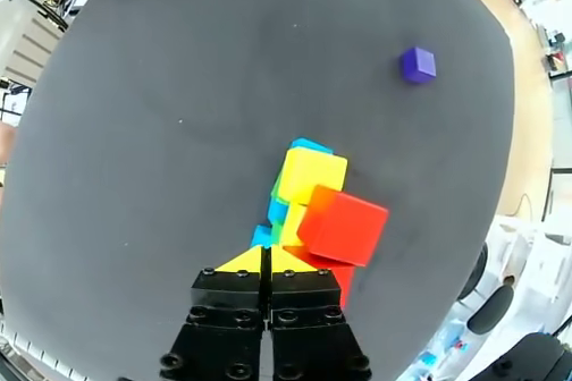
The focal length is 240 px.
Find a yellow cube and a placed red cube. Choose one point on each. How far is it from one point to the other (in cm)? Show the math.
Yellow cube: at (309, 169), depth: about 12.7 cm
Placed red cube: at (342, 271), depth: about 9.8 cm
Offset across the image: about 4.8 cm
Depth offset = 12.7 - 9.8 = 2.9 cm
Distance = sqrt(offset across the image^2 + depth offset^2) = sqrt(4.8^2 + 2.9^2) = 5.6 cm
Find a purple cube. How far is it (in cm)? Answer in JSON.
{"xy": [418, 61], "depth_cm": 21.1}
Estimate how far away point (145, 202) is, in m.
0.197
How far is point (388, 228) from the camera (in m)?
0.224
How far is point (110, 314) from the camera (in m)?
0.186
